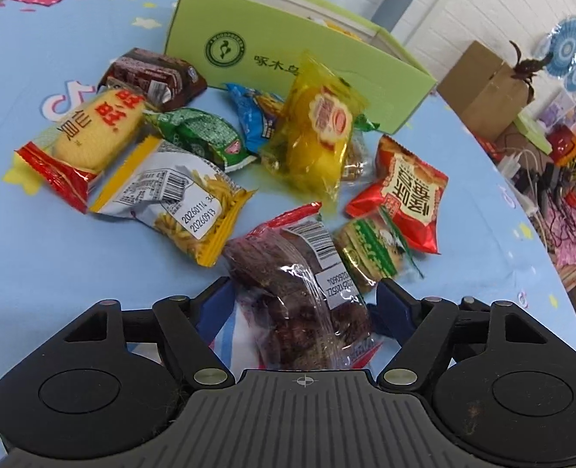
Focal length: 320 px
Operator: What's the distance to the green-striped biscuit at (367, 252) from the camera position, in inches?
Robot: Around 8.0 inches.
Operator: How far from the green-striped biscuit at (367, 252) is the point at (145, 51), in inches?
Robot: Around 9.4 inches.
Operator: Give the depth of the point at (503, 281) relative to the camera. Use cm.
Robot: Around 30.3 centimetres.
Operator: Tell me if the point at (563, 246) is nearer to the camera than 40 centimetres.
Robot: No.
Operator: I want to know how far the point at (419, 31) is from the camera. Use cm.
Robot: Around 72.6 centimetres.
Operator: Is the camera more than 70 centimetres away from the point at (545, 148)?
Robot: Yes.
